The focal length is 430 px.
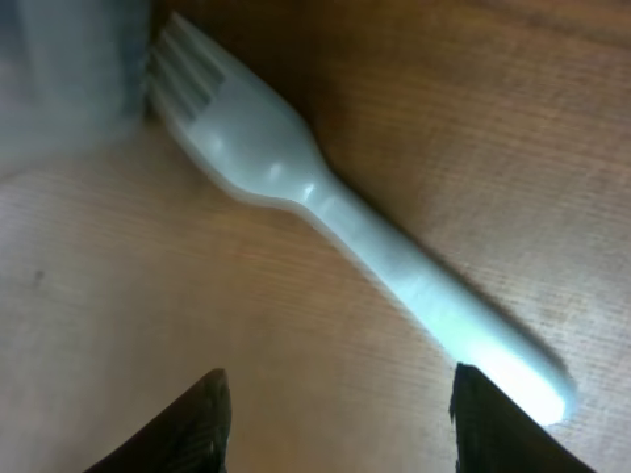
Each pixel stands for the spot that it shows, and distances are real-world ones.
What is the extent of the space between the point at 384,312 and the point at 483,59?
2.97 inches

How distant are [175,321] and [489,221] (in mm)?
106

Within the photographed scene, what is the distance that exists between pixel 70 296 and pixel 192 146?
0.250 ft

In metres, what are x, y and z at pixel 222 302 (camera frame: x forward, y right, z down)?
(0.141, -0.030, 0.022)

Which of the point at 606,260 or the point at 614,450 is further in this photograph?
the point at 614,450

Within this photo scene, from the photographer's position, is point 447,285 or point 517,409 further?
point 447,285

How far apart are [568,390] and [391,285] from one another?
6.6 centimetres

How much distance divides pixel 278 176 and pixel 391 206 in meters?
0.032

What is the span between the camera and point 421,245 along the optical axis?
0.399 ft

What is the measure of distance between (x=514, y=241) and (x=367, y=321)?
0.163ft

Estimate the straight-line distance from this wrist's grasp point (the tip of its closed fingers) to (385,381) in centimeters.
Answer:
5.2

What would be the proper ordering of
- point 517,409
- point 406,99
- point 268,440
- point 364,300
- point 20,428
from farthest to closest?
point 20,428
point 268,440
point 364,300
point 406,99
point 517,409

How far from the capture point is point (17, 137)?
0.131 meters

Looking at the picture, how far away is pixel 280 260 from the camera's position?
131 millimetres

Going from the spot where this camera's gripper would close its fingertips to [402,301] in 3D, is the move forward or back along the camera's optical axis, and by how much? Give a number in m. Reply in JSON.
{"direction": "forward", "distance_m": 0.032}

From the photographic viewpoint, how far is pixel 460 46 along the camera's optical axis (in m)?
0.102

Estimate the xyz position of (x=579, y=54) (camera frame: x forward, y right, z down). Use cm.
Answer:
(9.8, 6.3, -4.3)

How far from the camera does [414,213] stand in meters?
0.119

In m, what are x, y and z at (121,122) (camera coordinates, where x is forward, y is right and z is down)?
(0.123, -0.055, -0.033)

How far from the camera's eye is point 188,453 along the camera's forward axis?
71 millimetres

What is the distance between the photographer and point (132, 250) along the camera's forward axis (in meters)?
0.139

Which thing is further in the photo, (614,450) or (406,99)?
(614,450)

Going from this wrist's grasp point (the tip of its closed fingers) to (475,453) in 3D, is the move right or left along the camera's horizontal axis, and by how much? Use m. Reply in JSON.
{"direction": "right", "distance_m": 0.027}

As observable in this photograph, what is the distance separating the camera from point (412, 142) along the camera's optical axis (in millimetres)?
112

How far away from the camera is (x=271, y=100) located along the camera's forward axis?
0.110m

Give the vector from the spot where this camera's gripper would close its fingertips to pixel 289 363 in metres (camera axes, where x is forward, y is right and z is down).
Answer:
(0.050, -0.012, 0.008)

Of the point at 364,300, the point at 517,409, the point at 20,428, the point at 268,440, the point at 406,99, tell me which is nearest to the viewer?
the point at 517,409
